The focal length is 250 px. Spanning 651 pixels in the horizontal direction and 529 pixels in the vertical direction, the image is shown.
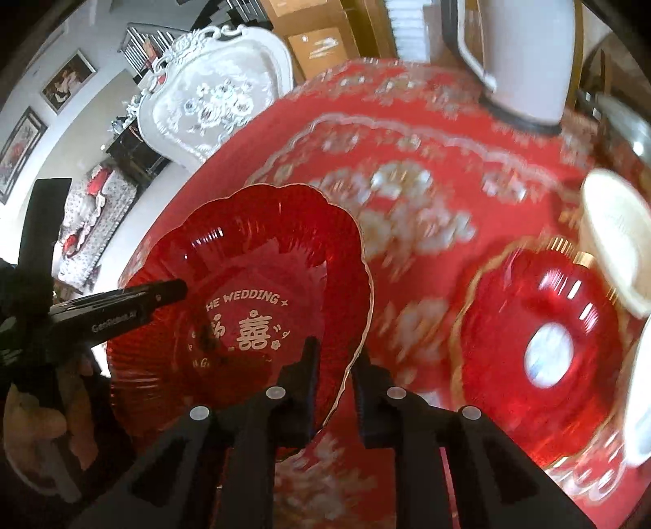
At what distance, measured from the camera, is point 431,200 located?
0.213 m

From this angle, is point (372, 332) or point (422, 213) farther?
point (422, 213)

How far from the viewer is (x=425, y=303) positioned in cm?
17.9

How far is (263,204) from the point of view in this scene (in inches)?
6.89

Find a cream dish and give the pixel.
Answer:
(614, 240)

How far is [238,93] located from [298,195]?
0.676 m

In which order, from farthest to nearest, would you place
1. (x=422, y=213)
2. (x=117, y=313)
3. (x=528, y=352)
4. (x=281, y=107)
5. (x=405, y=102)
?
(x=281, y=107), (x=405, y=102), (x=422, y=213), (x=528, y=352), (x=117, y=313)

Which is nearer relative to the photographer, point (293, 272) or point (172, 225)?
point (293, 272)

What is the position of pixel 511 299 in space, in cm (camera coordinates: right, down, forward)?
(13.4, 1.5, 15.2)

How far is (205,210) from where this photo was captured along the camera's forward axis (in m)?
0.177

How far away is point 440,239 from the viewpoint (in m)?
0.196

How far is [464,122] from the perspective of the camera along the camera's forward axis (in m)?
0.248

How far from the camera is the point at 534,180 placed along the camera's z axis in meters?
0.188

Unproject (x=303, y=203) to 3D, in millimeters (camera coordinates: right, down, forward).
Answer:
(-20, -51, 163)

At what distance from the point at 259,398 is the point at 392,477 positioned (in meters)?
0.136

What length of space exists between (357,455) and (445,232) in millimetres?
191

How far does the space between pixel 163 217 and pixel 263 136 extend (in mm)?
221

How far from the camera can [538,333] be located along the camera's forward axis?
0.140m
